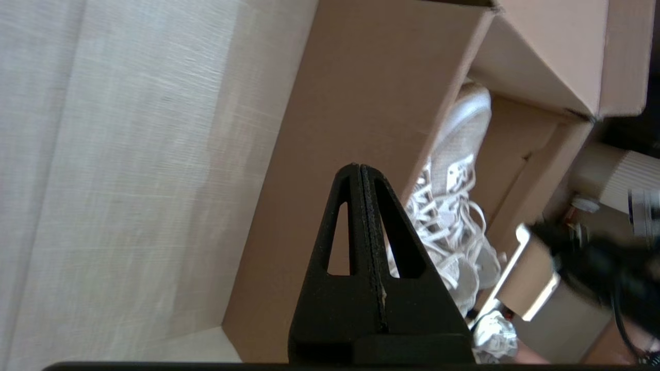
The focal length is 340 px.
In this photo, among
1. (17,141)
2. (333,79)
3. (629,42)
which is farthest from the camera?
(629,42)

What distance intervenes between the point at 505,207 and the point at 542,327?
1004 mm

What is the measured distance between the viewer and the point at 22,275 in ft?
0.601

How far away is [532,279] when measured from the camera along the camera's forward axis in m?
0.959

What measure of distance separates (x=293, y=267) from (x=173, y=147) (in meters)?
0.112

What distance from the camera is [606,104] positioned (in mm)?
348

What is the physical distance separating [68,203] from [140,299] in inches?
3.48

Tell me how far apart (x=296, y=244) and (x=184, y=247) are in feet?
0.268

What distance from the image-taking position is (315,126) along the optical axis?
0.753 feet

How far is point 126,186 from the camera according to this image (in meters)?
0.198

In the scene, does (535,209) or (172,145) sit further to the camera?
(535,209)

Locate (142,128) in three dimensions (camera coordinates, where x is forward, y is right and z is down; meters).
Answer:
(0.189, -0.105, -0.034)

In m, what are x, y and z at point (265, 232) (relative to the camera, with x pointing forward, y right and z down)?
(0.261, -0.048, 0.034)

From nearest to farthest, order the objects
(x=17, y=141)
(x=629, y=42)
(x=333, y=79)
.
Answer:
(x=17, y=141) < (x=333, y=79) < (x=629, y=42)

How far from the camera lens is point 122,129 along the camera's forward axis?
0.602 ft

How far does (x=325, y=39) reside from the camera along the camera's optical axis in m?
0.226

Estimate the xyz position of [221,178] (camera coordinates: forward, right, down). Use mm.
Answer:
(237, -75, -7)

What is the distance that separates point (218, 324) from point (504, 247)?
1.142ft

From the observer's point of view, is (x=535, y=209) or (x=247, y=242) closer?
(x=247, y=242)

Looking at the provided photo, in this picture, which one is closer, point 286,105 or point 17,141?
point 17,141

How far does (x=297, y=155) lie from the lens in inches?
9.42

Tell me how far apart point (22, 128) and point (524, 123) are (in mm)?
452

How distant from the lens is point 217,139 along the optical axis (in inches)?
8.80
